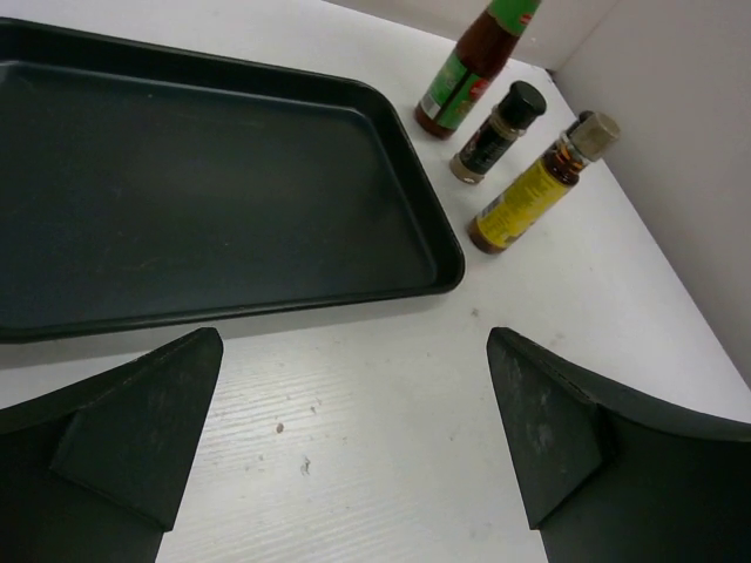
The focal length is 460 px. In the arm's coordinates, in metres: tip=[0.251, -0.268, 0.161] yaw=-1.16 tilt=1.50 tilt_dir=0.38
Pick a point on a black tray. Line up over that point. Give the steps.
Black tray: pixel (181, 187)
Going straight down, the gripper lands at: (241, 453)
Gap right in the image ≈ -0.075 m
Gap up in the image ≈ 0.177 m
Image right, in the arm's axes = (cos(yaw), sin(yaw)) = (cos(-1.16), sin(-1.16)) = (0.399, -0.917)
Image up, in the arm's axes = (-sin(yaw), cos(yaw)) = (0.917, 0.399)
Move = gap right × image right + gap up × image up = -0.075 × (0.399, -0.917) + 0.177 × (0.917, 0.399) = (0.132, 0.139) m
Target = tip + move = (0.251, -0.268) + (0.132, 0.139) = (0.383, -0.129) m
Length of the move = √(0.132² + 0.139²) = 0.192 m
Lined up to begin with (within 0.02 m)? 0.192 ≥ 0.02, so no
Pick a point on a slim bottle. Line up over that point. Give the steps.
Slim bottle: pixel (484, 49)
Going straight down, the gripper lands at: (241, 453)
Gap right in the image ≈ 0.141 m
Gap up in the image ≈ 0.359 m
Image right, in the arm's axes = (cos(yaw), sin(yaw)) = (cos(-1.16), sin(-1.16)) = (0.399, -0.917)
Image up, in the arm's axes = (-sin(yaw), cos(yaw)) = (0.917, 0.399)
Move = gap right × image right + gap up × image up = 0.141 × (0.399, -0.917) + 0.359 × (0.917, 0.399) = (0.385, 0.014) m
Target = tip + move = (0.251, -0.268) + (0.385, 0.014) = (0.636, -0.254) m
Length of the move = √(0.385² + 0.014²) = 0.385 m
Lined up to begin with (within 0.02 m)? 0.385 ≥ 0.02, so no
